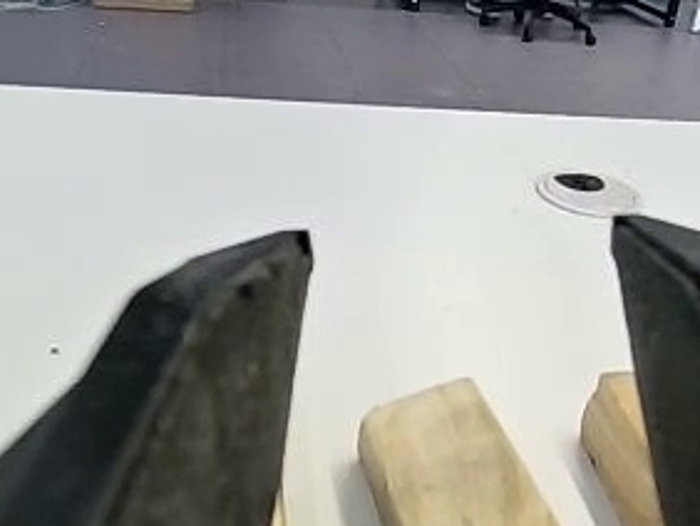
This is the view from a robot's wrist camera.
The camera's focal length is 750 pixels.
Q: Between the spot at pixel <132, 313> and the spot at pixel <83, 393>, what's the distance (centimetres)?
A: 1.0 cm
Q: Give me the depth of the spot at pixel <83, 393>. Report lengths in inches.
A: 2.6 in
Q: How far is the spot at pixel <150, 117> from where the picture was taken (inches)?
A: 18.0 in
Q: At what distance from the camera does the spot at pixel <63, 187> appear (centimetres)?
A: 37.2 cm
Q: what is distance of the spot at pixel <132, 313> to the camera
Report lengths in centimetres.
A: 7.3 cm
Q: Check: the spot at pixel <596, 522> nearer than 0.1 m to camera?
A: no
